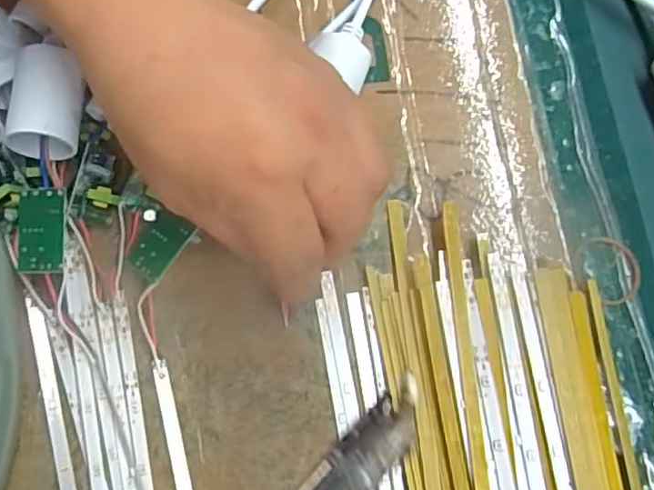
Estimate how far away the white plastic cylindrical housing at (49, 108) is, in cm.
24.9
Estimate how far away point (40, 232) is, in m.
0.250
